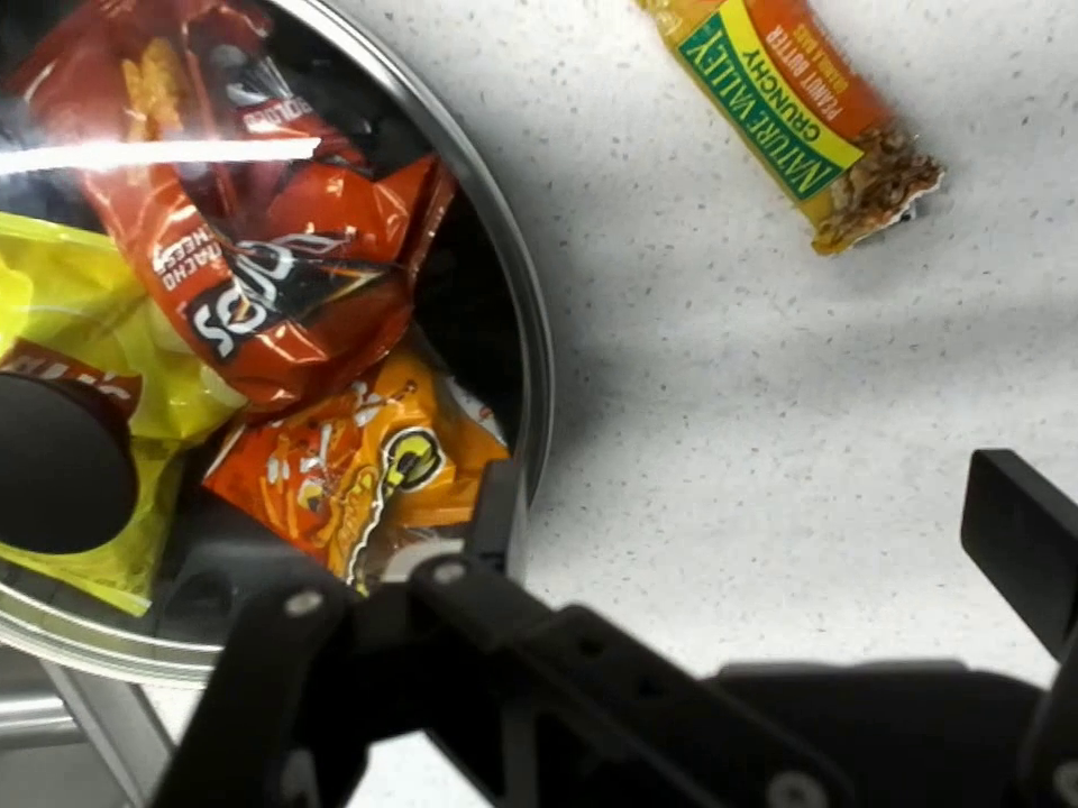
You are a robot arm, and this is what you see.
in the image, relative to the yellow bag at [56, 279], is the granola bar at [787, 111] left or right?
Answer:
right
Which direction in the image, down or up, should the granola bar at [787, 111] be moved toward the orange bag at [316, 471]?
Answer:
down
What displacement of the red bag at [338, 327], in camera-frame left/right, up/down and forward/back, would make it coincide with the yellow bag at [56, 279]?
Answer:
8.6 cm left; 1.4 cm up; 0.8 cm back
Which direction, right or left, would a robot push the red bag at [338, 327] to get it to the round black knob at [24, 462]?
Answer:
left
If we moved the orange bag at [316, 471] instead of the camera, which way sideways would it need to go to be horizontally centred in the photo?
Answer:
right
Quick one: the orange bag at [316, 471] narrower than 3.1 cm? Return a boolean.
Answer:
false
